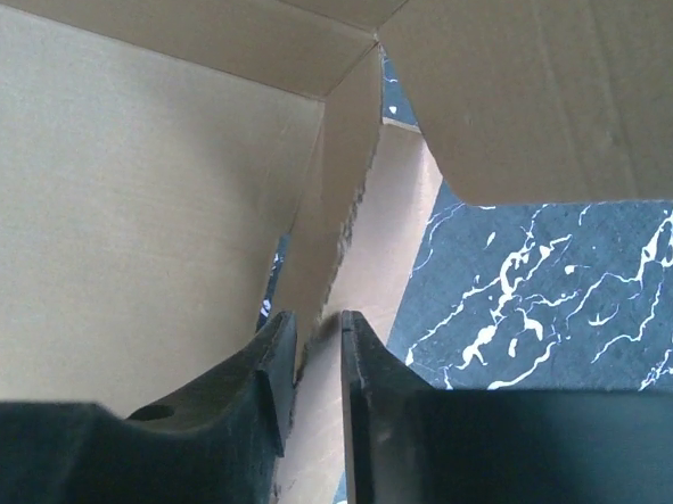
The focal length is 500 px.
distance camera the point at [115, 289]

approximately 222 mm

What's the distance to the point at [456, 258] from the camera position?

approximately 304 mm

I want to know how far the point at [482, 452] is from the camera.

approximately 31 mm

